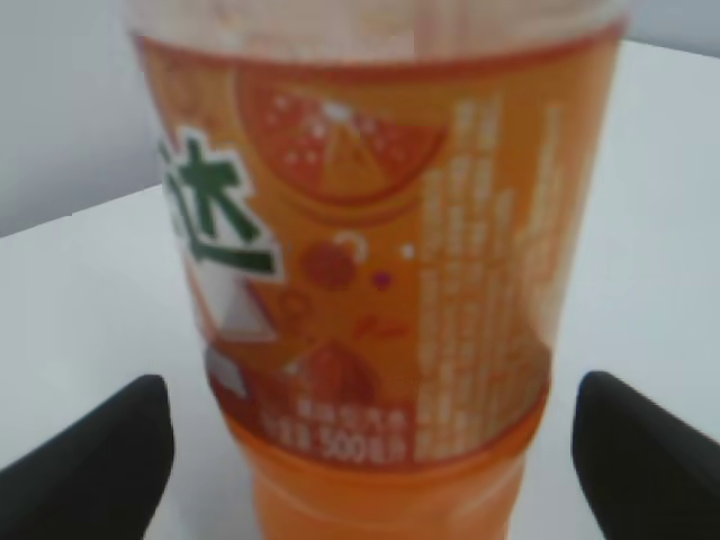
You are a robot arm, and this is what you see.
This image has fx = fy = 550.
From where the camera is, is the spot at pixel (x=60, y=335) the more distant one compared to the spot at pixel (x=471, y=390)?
yep
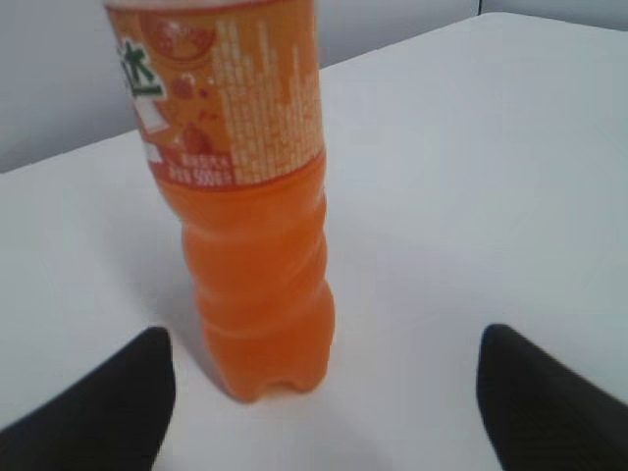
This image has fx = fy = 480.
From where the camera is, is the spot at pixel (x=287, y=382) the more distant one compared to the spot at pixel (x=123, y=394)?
yep
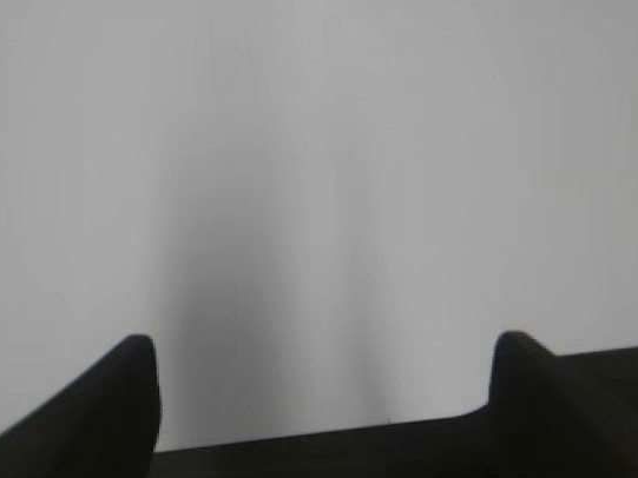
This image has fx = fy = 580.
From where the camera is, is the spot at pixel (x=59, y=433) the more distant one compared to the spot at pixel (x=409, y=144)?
nope
